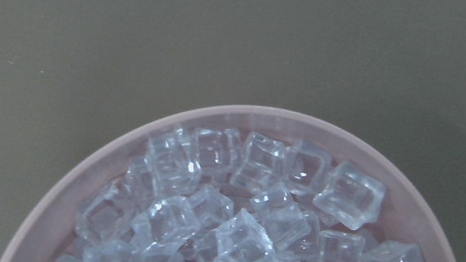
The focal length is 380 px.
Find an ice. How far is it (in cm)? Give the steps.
Position in the image: (352, 197)
Edge pixels: (329, 181), (378, 214)
Apparent span = √((378 - 329)² + (214 - 181)²) = 59 px
Physical span ≈ 2.8 cm
Distance from the camera = focal length · physical span / apparent span = 380 · 2.8 / 59 = 18.0 cm
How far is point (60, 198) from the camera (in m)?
0.181
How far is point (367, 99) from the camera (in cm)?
26.9
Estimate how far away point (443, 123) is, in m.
0.275
